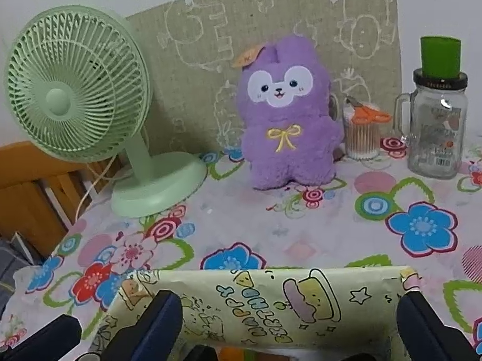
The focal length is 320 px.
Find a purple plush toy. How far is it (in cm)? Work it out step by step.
Position in the image: (290, 140)
Edges: (241, 116), (328, 107)
Span in the image = sqrt((328 - 241)^2 + (116 - 107)^2) = 87 px
Actual span: about 12.1 cm
Depth = focal length * actual span / span in the image = 320 * 12.1 / 87 = 44.5 cm
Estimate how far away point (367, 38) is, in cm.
43.7
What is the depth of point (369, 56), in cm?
45.4
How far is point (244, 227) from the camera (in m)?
0.394
